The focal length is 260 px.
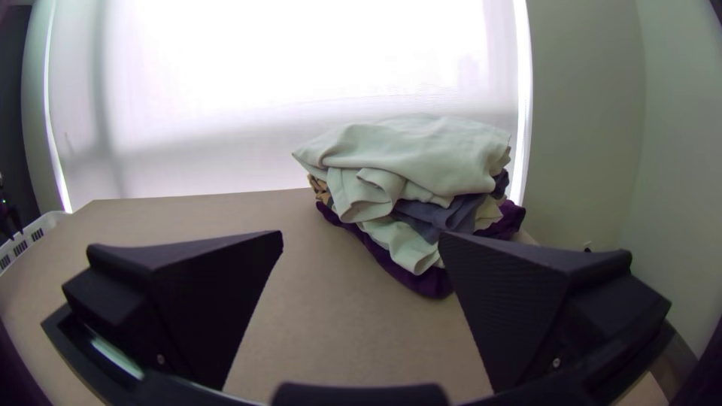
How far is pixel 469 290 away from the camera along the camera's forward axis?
7.8 cm

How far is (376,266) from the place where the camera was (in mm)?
299

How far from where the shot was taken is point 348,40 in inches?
21.89

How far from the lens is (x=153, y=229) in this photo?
385mm

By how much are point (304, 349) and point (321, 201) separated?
0.896 ft

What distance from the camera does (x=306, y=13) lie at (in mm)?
522

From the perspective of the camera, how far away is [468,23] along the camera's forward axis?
55.7 centimetres

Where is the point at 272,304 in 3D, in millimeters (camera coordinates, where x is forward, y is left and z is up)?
(239, 95, -142)

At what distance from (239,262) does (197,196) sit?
1.986 ft

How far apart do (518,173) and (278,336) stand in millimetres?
778

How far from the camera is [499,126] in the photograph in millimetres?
661

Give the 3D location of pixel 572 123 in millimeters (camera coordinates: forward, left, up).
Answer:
(537, -592, 137)

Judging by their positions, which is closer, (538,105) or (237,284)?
(237,284)

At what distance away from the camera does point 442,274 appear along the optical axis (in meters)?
0.247

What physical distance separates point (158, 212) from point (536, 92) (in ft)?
3.417

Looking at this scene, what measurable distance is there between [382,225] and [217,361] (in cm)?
26.0

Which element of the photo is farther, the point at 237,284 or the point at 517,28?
the point at 517,28

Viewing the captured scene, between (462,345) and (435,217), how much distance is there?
13.6cm

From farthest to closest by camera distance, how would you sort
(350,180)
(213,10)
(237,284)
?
(213,10)
(350,180)
(237,284)

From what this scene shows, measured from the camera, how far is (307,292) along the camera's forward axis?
259mm

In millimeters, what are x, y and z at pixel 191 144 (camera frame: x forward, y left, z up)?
(599, 470, 77)

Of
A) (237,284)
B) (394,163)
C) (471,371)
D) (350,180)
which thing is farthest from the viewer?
(350,180)

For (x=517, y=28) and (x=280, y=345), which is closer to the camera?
(x=280, y=345)
